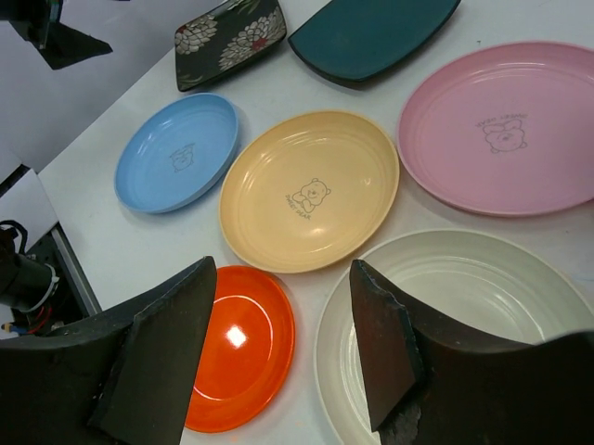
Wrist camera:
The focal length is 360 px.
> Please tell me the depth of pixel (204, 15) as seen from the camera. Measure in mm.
663
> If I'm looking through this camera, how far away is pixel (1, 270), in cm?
40.6
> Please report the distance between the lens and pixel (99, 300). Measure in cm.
44.6
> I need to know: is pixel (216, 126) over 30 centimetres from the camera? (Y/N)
Y
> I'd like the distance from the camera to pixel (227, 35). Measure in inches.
24.2
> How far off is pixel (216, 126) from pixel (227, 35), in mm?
213
